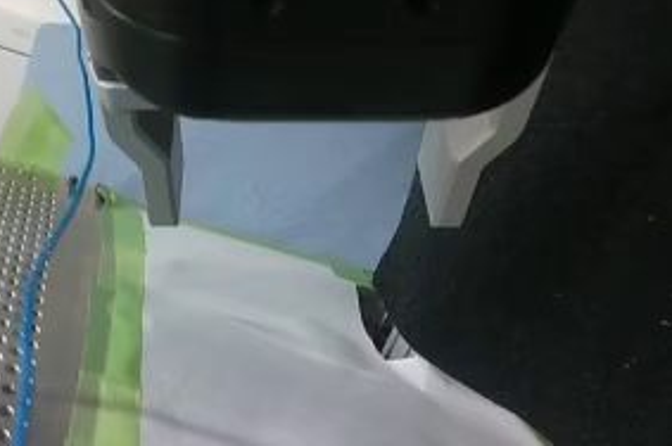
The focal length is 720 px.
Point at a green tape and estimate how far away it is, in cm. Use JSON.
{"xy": [34, 143], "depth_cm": 79.2}
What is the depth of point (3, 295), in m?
0.507
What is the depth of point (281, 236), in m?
0.964
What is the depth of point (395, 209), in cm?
105.3
